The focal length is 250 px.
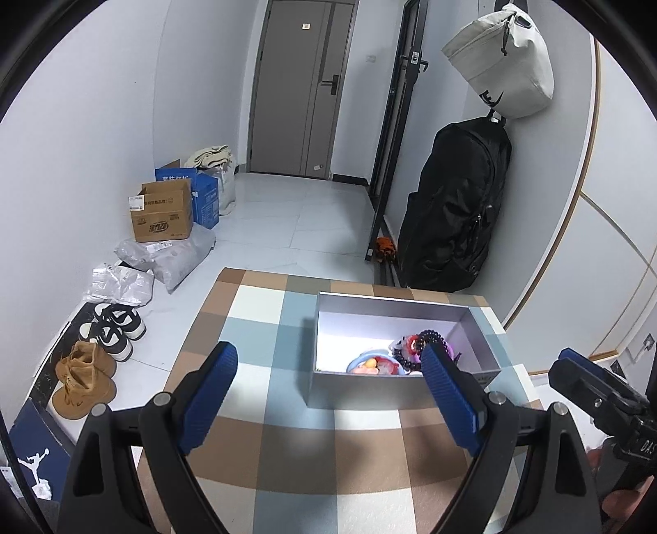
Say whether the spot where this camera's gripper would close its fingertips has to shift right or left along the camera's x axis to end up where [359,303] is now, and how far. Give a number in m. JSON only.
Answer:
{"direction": "right", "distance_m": 0.032}

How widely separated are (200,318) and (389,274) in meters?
0.982

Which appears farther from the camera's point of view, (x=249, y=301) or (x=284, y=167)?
(x=284, y=167)

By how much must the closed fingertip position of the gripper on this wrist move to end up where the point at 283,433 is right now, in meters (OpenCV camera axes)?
(-0.038, 0.097, 0.055)

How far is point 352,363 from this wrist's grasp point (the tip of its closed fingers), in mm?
134

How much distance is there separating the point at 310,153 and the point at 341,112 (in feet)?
1.656

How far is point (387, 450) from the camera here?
0.596ft

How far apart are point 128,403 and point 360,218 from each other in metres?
1.652

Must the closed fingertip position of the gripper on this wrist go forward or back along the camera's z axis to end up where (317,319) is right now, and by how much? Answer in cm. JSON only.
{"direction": "forward", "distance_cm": 9.1}

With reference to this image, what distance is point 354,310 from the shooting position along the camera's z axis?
0.869 ft

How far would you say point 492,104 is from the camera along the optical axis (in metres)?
0.344

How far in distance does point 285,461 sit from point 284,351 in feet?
0.393

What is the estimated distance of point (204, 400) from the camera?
2.85 inches

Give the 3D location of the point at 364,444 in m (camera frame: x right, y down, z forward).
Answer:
(0.032, 0.143, 0.186)

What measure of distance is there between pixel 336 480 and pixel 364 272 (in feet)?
3.479

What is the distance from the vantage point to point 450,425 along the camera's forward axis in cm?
7.3

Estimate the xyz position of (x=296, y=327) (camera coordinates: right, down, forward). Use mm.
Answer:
(-37, 55, 291)

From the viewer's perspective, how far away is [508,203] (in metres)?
0.443

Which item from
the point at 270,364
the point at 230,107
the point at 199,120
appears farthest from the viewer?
the point at 230,107

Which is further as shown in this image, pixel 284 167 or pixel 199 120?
pixel 284 167

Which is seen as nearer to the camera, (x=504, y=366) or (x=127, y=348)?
(x=504, y=366)

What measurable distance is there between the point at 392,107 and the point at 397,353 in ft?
7.193

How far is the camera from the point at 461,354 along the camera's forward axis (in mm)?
258

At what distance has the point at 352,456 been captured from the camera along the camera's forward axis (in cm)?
17.6

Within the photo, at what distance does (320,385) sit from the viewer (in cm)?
18.6

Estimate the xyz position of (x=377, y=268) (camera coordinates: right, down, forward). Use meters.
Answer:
(0.240, -0.056, 1.216)

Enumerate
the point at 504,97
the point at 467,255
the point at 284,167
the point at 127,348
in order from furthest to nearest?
the point at 284,167 > the point at 127,348 > the point at 467,255 > the point at 504,97
